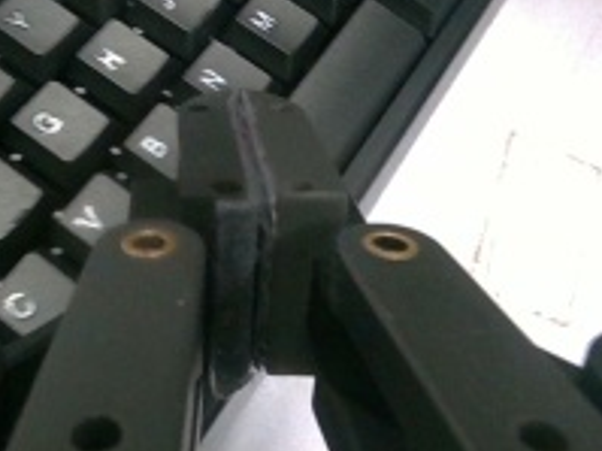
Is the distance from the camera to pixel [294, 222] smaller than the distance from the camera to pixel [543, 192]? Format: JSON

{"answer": true}

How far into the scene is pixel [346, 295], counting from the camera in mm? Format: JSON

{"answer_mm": 77}

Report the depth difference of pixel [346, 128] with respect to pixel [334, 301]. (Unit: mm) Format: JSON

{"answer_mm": 55}

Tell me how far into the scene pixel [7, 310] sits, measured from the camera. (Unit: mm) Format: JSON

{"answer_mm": 102}

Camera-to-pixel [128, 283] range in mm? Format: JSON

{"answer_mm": 69}

